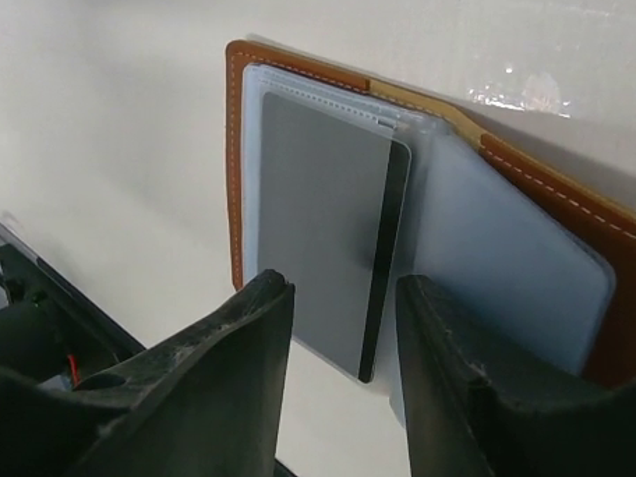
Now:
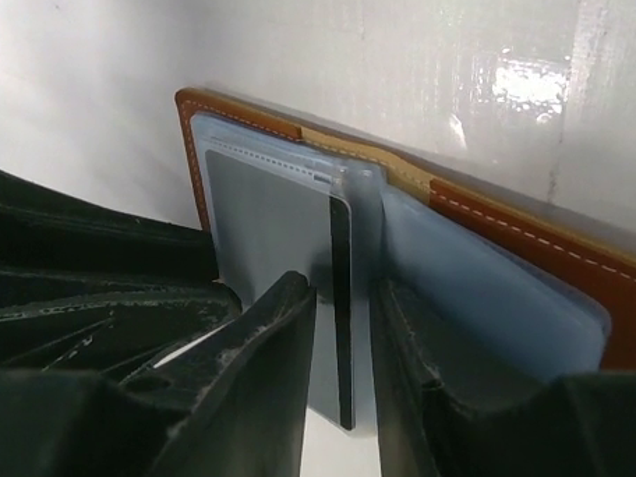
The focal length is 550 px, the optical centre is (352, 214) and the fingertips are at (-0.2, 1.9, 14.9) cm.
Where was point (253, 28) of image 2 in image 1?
out of view
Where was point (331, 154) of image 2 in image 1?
[397, 105]
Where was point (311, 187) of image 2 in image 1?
[373, 131]
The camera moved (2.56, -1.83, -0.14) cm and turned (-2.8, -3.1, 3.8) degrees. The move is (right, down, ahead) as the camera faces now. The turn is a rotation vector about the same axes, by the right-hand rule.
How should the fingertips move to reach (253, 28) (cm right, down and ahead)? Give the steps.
Same point in image 1: out of view, so can't triangulate
Depth by eye ≈ 15.0 cm
Right of the camera = (x − centre x) × depth ÷ focal length = (253 − 352) × 15.0 ÷ 550 = -2.7 cm
Down from the camera = (y − centre y) × depth ÷ focal length = (28 − 214) × 15.0 ÷ 550 = -5.1 cm
Offset = (right, down, depth) − fingertips = (-2.7, -5.1, 15.0) − (-0.2, 1.9, 14.9) = (-2.5, -7.0, 0.1) cm
Would the fingertips close on that exact spot? no
